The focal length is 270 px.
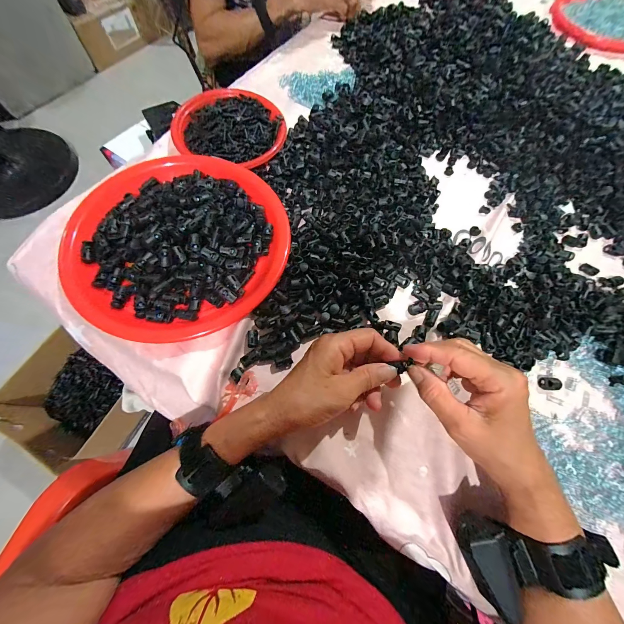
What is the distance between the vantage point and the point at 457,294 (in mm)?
331

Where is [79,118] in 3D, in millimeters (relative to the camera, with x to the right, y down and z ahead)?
(-813, -676, 936)

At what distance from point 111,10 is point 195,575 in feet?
5.825

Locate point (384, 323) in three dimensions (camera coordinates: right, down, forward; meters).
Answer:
(0.085, 0.014, 0.315)

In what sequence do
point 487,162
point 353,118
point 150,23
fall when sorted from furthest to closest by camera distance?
1. point 150,23
2. point 487,162
3. point 353,118

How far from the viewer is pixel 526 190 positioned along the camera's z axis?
15.67 inches

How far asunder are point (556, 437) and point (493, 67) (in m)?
0.584

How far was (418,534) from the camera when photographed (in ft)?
0.820

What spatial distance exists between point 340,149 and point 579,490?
0.470 metres

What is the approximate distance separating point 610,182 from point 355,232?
0.398 m

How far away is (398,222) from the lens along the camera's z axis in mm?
360

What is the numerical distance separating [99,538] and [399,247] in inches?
15.59

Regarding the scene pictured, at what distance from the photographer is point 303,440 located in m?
0.272

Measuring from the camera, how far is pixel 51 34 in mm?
948

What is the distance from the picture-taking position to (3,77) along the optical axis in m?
0.893

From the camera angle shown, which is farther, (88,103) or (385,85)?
(88,103)

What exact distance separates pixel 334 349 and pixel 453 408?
0.108 meters

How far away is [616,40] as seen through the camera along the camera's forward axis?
0.555 meters

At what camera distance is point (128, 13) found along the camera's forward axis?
108.7cm

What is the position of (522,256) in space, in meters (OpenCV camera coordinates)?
(0.288, -0.076, 0.365)

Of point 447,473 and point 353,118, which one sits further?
point 353,118

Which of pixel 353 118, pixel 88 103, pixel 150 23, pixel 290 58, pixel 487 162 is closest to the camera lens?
pixel 353 118

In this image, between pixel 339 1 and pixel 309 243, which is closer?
pixel 309 243
